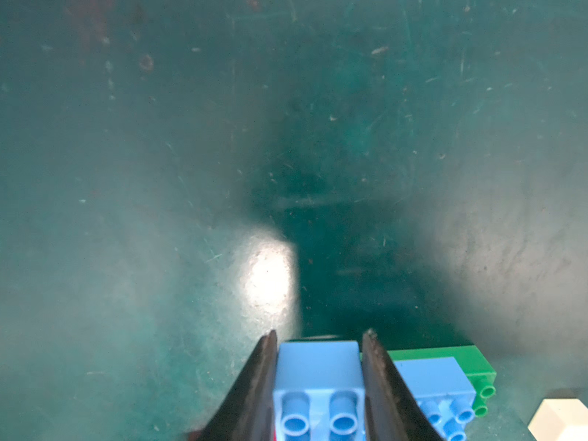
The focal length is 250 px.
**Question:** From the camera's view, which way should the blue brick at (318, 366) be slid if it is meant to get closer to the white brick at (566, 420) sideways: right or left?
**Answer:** Right

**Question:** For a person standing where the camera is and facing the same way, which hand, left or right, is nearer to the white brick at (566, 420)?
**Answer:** Right

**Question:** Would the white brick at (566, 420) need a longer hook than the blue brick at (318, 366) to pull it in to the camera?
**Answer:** Yes

